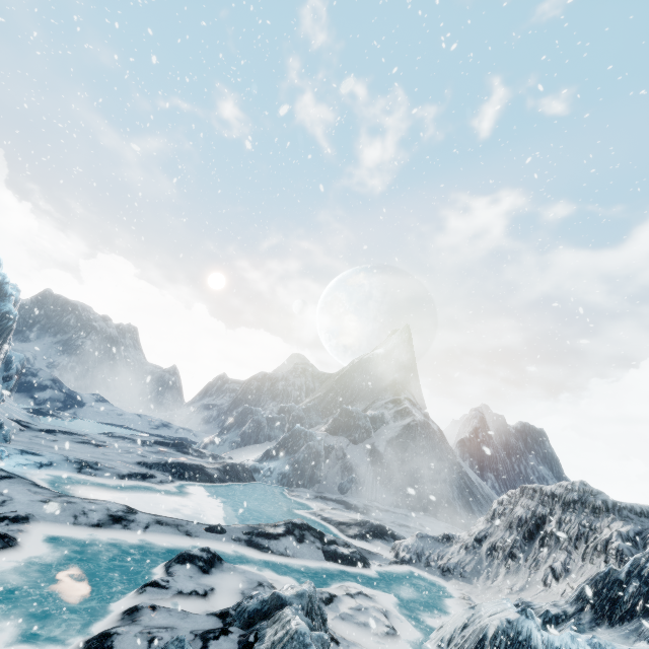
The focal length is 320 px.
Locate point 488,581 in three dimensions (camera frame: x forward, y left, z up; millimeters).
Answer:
(13438, -6782, -10645)

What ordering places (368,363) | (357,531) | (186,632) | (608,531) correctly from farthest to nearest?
1. (368,363)
2. (357,531)
3. (608,531)
4. (186,632)

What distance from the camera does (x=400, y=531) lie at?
71.7ft

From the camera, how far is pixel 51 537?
362 inches

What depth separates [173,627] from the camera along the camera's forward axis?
583 centimetres

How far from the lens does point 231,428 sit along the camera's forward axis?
4731cm

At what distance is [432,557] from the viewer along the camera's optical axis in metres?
15.1

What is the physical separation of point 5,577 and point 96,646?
3791 millimetres

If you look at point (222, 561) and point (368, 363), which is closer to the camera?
point (222, 561)

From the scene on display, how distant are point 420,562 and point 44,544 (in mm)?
14387

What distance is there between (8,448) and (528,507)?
26.0m

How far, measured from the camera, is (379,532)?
18.2 meters

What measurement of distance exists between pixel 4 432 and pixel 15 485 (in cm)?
1012

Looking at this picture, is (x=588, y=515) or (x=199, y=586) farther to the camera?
(x=588, y=515)

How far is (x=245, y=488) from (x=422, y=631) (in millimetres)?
19816

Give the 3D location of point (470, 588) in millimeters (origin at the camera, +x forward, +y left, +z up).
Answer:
(13141, -5893, -10697)

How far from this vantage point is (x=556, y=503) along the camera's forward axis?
14.9 meters

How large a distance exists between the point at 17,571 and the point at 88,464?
1212 cm

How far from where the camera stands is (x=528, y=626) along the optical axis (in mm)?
7227

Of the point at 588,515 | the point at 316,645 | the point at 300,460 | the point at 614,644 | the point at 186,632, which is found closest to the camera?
the point at 316,645

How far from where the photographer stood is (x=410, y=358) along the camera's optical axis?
68750mm

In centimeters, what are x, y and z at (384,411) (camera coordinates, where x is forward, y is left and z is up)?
(4903, -912, -1310)

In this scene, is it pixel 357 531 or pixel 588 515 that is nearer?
pixel 588 515
